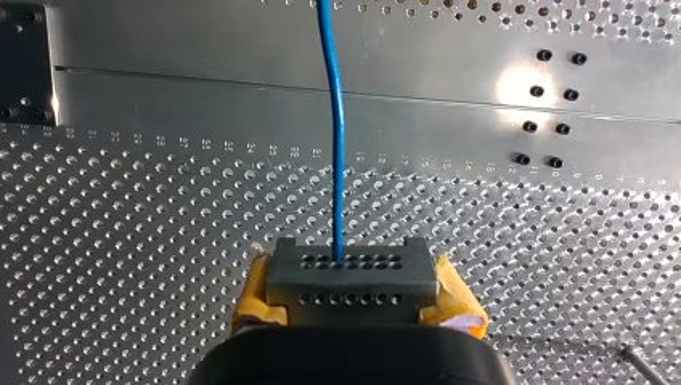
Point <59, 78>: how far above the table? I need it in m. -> 0.00 meters
